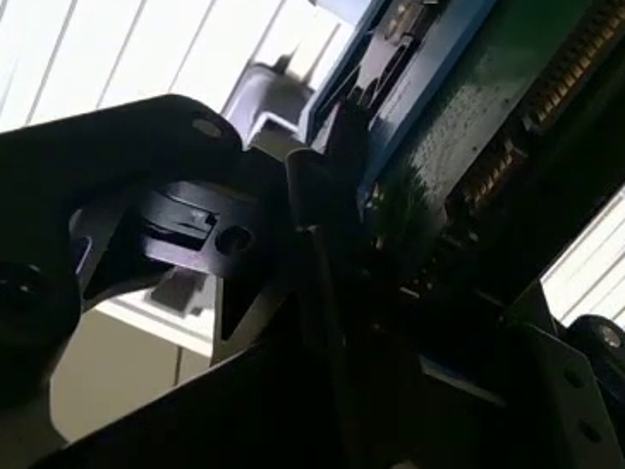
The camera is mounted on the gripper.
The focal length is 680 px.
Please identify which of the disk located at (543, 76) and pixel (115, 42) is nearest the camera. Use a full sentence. The disk located at (543, 76) and pixel (115, 42) differ in depth, and the closer of them is the disk located at (543, 76).
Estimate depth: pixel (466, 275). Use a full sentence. The depth of pixel (466, 275) is 10.4 cm.
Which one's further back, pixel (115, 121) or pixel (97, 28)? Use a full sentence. Between pixel (97, 28) and pixel (115, 121), the one that lies farther from the camera is pixel (97, 28).
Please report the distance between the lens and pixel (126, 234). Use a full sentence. Pixel (126, 234) sits 10.7 cm from the camera.
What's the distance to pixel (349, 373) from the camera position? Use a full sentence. Judging by eye, pixel (349, 373) is 7.9 cm from the camera.
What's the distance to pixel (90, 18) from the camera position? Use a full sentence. From the lens, pixel (90, 18) is about 46.9 cm away.
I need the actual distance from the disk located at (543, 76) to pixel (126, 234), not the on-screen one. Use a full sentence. The distance of the disk located at (543, 76) from pixel (126, 234) is about 6.6 cm.
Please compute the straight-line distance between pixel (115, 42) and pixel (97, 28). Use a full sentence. A string stretched from pixel (115, 42) to pixel (97, 28) would measure 1.5 cm.
